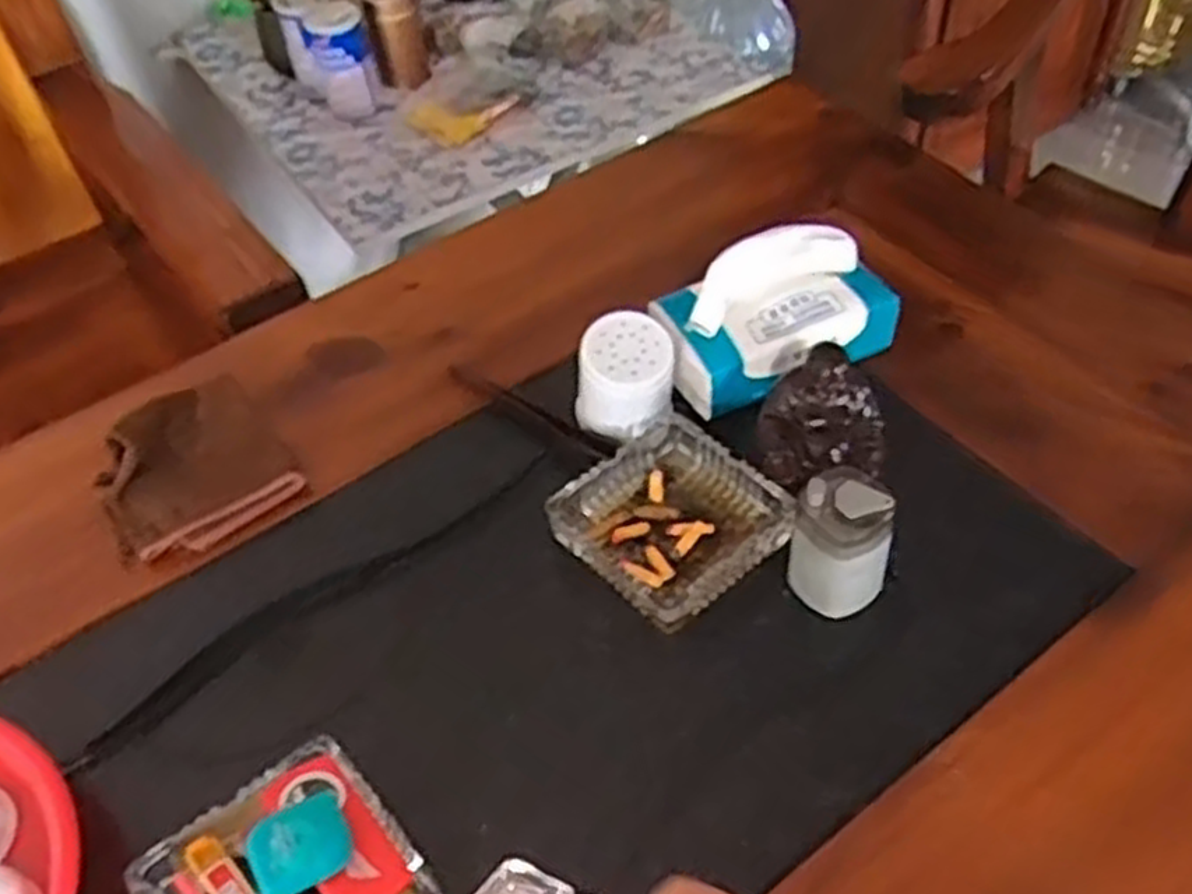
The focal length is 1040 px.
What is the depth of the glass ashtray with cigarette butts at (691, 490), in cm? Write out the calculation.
Edges: (604, 460), (743, 577)
Real span: about 12.1 cm
Apparent span = sqrt((743 - 604)^2 + (577 - 460)^2) = 182 px
Depth = focal length * real span / apparent span = 1040 * 12.1 / 182 = 69.1 cm
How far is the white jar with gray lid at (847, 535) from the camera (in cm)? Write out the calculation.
Edges: (853, 469), (826, 618)
Real span: about 9.3 cm
Apparent span = sqrt((853 - 826)^2 + (618 - 469)^2) = 151 px
Depth = focal length * real span / apparent span = 1040 * 9.3 / 151 = 64.1 cm
